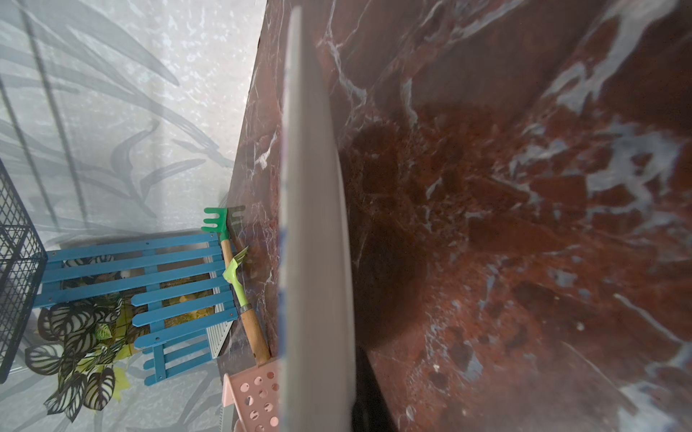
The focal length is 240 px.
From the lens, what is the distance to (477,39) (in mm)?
125

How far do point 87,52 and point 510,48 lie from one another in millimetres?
439

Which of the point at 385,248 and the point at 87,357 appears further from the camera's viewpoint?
the point at 87,357

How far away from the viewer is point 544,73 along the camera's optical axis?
4.19 inches

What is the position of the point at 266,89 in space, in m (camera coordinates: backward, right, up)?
(-0.322, -0.095, 0.159)

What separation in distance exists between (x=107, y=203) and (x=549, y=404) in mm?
619

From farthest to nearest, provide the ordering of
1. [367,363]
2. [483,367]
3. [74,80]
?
[74,80] > [367,363] > [483,367]

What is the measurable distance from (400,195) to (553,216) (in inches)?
3.20

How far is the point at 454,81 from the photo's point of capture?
13.6cm

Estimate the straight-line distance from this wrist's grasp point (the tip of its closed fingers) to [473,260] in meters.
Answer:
0.09

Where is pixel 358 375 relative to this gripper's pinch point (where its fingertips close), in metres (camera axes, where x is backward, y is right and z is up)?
(-0.098, 0.011, -0.066)

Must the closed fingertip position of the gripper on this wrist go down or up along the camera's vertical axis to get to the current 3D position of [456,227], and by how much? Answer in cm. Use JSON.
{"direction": "up", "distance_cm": 4.6}

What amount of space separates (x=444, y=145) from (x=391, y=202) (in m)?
0.05

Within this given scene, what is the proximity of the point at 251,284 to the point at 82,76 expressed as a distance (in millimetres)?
349

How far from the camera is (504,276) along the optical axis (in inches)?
4.83

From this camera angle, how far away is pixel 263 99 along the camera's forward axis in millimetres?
332

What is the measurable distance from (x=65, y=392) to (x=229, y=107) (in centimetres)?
52.8

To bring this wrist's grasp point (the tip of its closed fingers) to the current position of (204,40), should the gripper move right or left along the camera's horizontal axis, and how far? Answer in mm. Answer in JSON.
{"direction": "left", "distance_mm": 187}

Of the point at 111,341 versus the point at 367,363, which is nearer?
the point at 367,363

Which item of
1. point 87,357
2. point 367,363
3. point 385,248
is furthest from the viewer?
point 87,357

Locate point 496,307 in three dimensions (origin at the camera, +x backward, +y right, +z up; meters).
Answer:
(-0.126, 0.082, -0.044)

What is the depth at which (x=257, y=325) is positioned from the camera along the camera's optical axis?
38.9 cm

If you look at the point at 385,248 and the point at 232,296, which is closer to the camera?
the point at 385,248

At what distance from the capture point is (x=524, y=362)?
0.12 m

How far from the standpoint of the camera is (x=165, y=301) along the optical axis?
1.572 feet

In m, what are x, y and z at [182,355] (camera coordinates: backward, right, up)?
(-0.659, -0.423, -0.350)

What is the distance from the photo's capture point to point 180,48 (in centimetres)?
32.8
